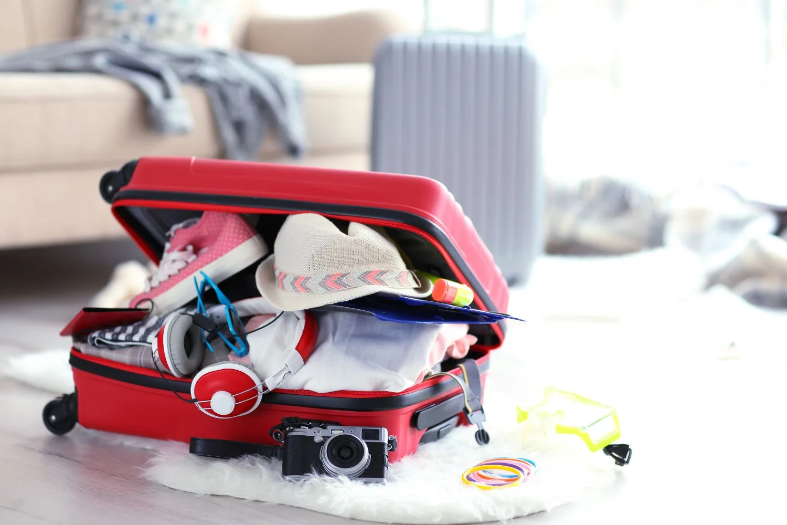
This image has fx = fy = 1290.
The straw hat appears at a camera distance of 1.62 meters.
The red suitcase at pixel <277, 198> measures 0.33 meters across.
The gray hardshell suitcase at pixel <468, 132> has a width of 0.37 meters.
